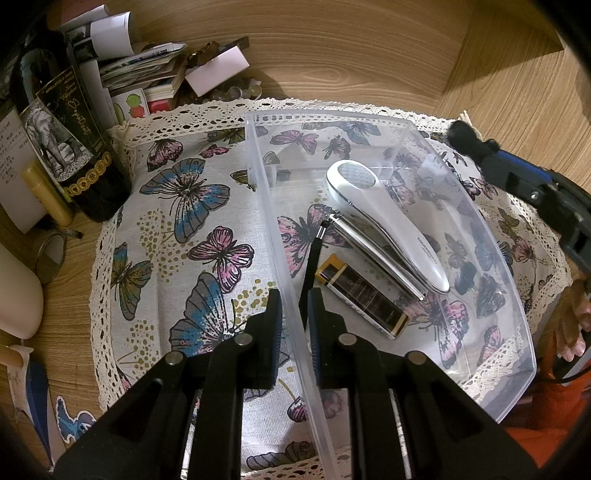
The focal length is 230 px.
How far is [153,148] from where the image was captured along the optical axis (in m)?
0.204

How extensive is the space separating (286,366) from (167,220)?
153 mm

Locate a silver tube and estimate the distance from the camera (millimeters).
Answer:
(377, 253), 169 millimeters

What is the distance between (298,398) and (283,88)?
0.389 meters

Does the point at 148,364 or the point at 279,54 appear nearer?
the point at 148,364

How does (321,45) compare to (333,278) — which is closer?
(333,278)

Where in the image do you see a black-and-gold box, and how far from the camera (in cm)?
(364, 297), 15.0 cm

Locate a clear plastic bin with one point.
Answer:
(510, 281)

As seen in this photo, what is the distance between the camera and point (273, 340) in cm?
7.9

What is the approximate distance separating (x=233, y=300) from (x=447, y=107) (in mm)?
541

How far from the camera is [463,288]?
0.176m

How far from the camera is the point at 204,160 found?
0.214m

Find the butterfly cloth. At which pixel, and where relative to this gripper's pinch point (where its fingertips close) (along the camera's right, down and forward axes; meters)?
(192, 207), offset (-0.092, -0.062, 0.057)

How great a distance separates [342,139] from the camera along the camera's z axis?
0.188m

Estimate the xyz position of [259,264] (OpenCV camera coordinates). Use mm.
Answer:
(-27, 20, 168)

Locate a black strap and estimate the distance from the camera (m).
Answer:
(310, 270), 0.166 m

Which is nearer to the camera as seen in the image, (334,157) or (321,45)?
(334,157)

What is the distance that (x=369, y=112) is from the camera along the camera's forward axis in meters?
0.296

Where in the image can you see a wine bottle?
(63, 129)

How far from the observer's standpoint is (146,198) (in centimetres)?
18.2

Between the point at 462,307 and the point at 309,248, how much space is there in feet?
0.522

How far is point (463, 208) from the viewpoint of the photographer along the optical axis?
148mm

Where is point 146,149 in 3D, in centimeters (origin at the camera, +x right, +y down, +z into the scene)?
(-16.8, -10.0, 20.2)
